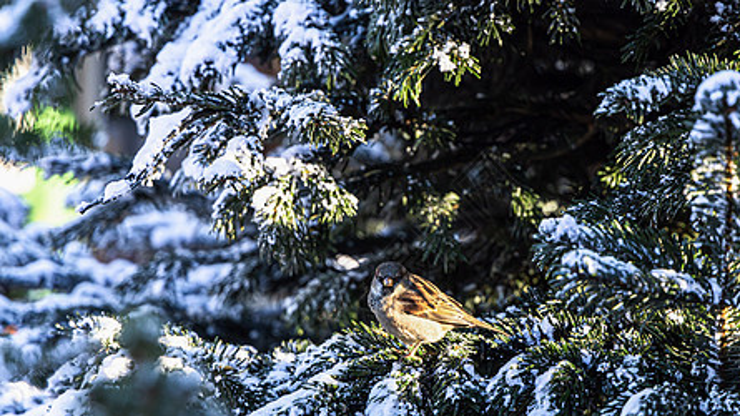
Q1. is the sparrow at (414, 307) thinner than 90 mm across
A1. yes

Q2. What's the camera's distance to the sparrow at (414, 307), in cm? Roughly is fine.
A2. around 104 cm

